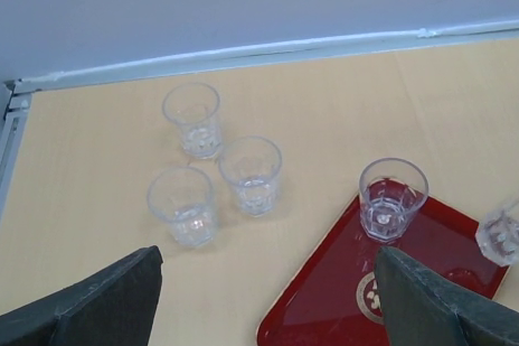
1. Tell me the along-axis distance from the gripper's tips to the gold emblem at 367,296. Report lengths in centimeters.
approximately 11.9 centimeters
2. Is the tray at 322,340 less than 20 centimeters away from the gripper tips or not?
no
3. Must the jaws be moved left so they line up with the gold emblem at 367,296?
no
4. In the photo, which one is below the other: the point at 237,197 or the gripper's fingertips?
the gripper's fingertips
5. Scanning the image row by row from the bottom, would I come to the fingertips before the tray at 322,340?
no
